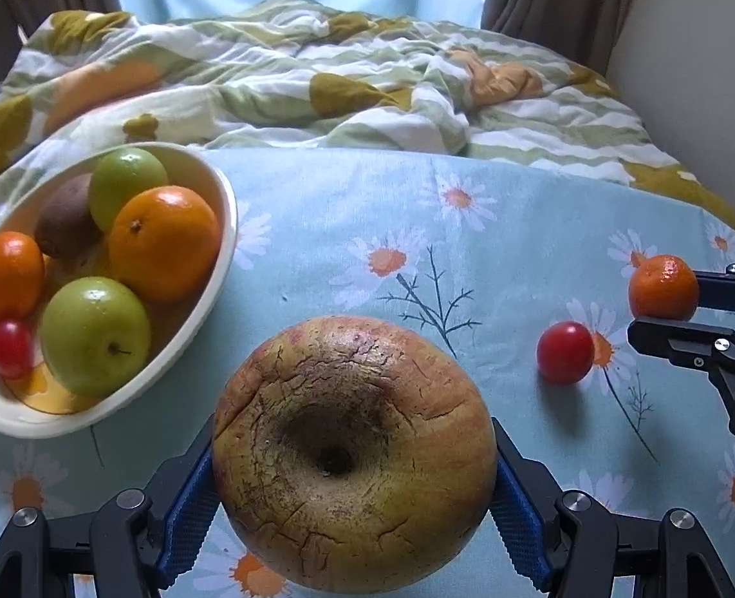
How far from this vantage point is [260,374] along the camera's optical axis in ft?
0.277

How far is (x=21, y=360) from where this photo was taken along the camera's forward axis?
0.490ft

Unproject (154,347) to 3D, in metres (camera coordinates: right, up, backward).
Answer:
(-0.099, -0.022, -0.164)

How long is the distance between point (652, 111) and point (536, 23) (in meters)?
0.487

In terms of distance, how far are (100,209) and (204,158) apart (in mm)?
68

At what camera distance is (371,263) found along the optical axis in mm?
221

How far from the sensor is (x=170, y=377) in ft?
0.575

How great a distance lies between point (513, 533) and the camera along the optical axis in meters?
0.075

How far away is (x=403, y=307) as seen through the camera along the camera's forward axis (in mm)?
205

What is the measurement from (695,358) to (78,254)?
0.327 meters

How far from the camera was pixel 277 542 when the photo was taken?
0.228ft

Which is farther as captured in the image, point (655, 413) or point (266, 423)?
point (655, 413)

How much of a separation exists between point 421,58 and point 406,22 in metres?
0.249

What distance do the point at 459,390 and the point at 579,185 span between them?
275 millimetres

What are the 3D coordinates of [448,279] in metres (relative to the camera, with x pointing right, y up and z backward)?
(0.045, 0.011, -0.217)

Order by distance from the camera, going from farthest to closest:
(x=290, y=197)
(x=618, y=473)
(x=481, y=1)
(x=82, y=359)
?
(x=481, y=1), (x=290, y=197), (x=618, y=473), (x=82, y=359)

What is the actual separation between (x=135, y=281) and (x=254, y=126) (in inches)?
20.84

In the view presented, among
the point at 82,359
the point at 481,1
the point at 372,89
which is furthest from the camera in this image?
the point at 481,1

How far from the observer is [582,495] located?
70mm

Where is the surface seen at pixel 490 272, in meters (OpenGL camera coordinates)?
(0.071, 0.016, -0.222)

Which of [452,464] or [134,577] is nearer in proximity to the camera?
[134,577]

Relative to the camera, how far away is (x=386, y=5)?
1.116 m

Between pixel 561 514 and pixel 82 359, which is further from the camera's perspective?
pixel 82 359
